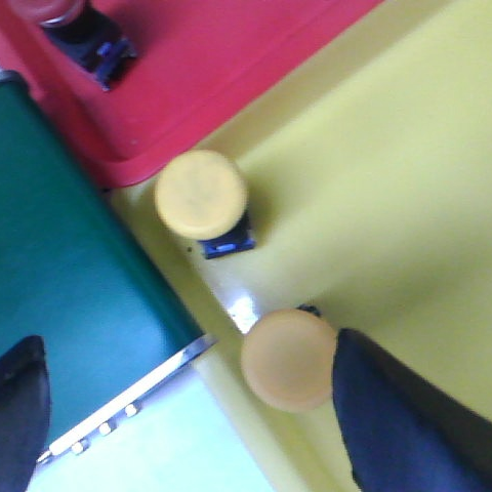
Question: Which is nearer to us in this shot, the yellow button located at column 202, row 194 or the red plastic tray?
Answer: The yellow button

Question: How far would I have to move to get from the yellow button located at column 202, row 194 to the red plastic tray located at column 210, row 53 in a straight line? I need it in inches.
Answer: 5.0 inches

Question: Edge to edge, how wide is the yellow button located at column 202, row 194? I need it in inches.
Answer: 1.5 inches

